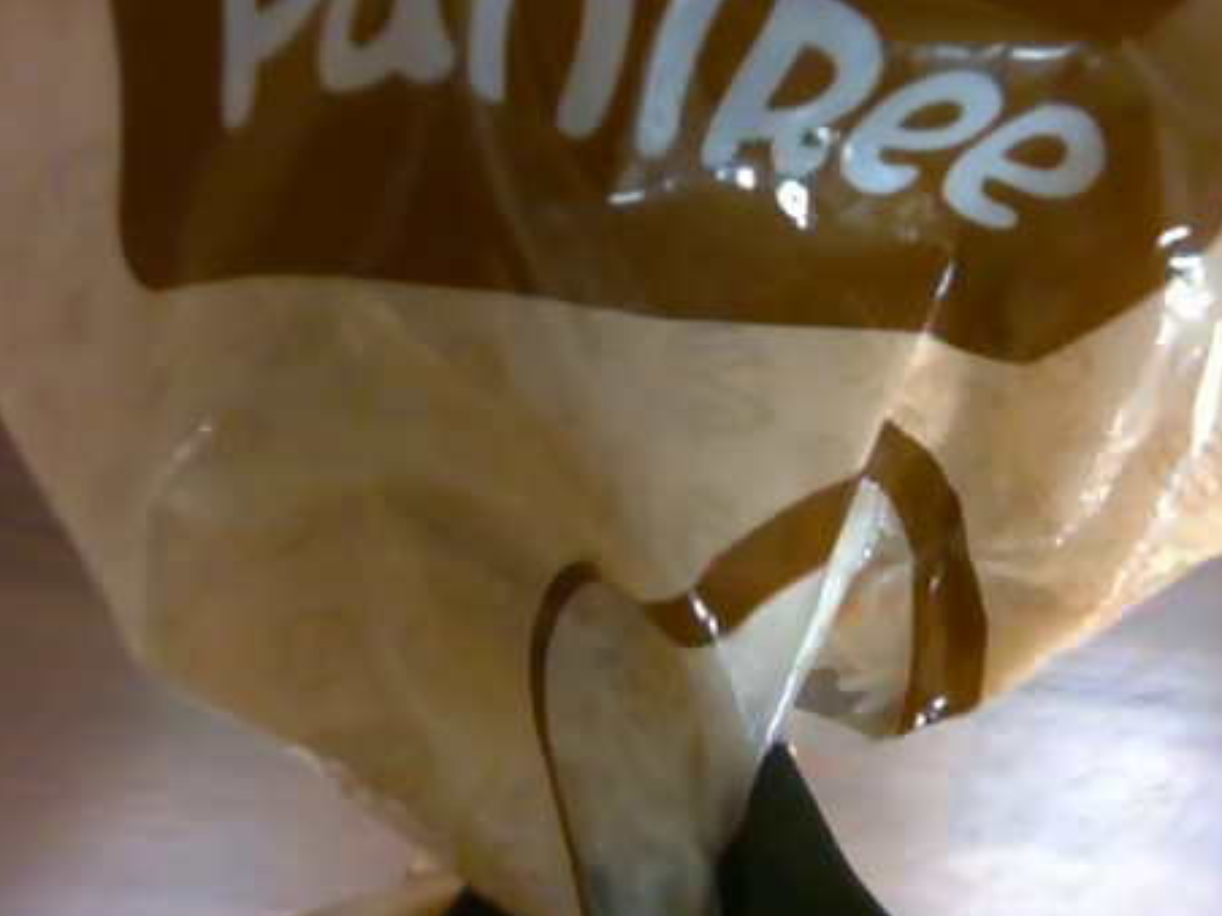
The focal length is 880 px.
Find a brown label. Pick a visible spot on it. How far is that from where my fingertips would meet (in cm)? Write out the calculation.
Where the fingertips would meet: pixel (684, 755), depth ≈ 9.5 cm
Brown label: pixel (727, 139), depth ≈ 22.0 cm
Ahead = object depth − fingertip depth = 22.0 − 9.5 = 12.5 cm
Right of the fingertips ≈ 1.0 cm
Down from the fingertips ≈ -11.0 cm
Total distance = √(ahead² + right² + down²) = √(12.5² + 1.0² + (-11.0)²) = 16.7 cm
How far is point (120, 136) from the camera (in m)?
0.206
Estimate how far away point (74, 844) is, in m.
0.250
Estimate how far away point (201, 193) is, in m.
0.209
